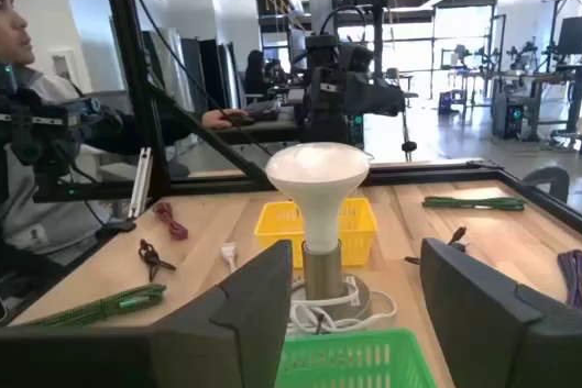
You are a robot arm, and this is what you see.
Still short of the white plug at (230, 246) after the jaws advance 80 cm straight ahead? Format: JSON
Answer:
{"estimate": false}
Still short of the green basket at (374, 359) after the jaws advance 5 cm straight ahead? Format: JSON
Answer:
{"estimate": true}
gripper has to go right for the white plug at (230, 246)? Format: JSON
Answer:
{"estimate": false}
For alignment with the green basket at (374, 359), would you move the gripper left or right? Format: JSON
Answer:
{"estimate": "right"}
